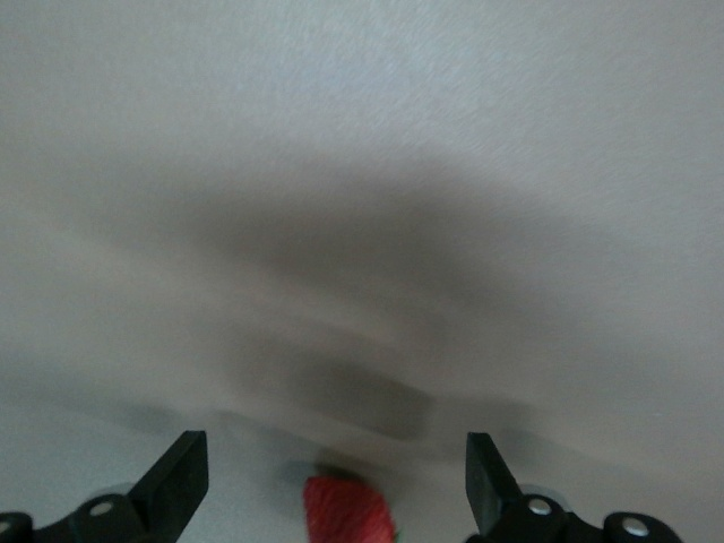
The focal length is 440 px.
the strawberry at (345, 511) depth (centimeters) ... 15.7
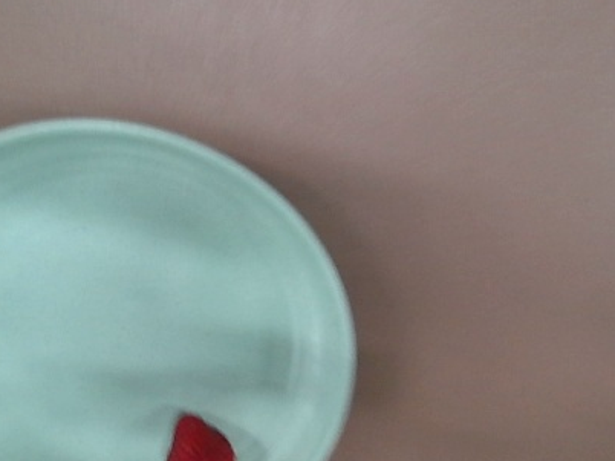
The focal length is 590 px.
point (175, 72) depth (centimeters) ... 22.8
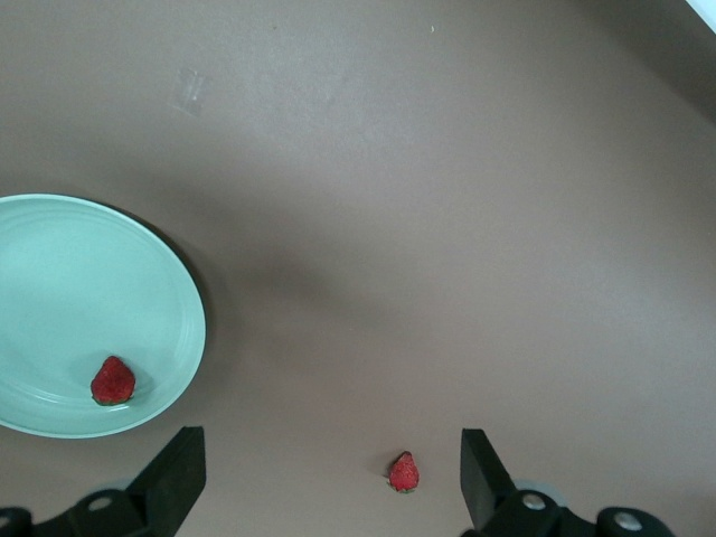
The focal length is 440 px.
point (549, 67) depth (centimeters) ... 35.0
